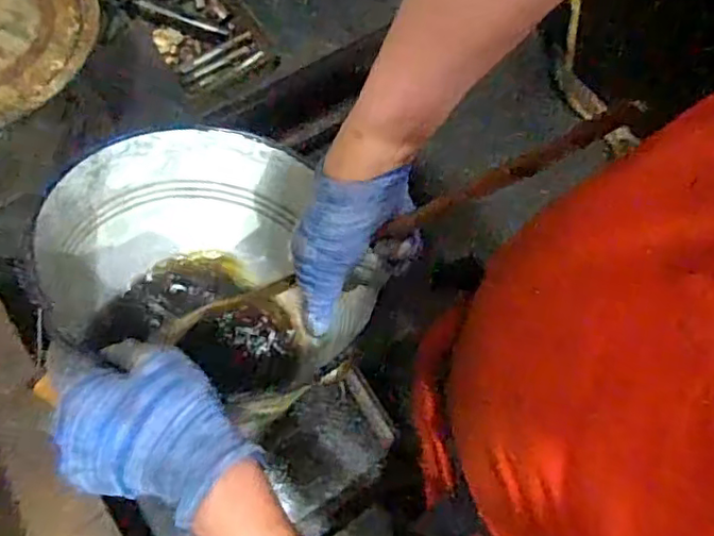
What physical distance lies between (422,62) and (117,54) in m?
0.772

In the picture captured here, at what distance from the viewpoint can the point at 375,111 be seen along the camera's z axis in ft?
1.237

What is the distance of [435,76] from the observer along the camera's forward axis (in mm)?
363

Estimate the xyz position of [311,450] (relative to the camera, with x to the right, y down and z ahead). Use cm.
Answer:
(-4.7, 18.1, 68.8)

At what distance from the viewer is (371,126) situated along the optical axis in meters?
0.381

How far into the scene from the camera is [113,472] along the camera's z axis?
0.353 meters

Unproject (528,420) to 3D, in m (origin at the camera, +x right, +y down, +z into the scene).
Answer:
(0.089, 0.078, 0.355)

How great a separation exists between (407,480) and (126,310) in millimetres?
323

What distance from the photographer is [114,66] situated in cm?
97.9

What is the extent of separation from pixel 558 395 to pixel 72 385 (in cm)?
24.5

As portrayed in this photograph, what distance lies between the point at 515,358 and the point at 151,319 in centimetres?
33.9

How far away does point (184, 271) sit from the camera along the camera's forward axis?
24.35 inches

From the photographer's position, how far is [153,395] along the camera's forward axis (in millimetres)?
349

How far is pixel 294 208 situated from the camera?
23.25 inches

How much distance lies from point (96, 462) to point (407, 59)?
10.62 inches

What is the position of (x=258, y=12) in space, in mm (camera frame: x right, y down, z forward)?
(-165, -431, 1066)

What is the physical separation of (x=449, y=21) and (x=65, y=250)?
1.101 ft

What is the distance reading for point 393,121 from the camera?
38.0 centimetres
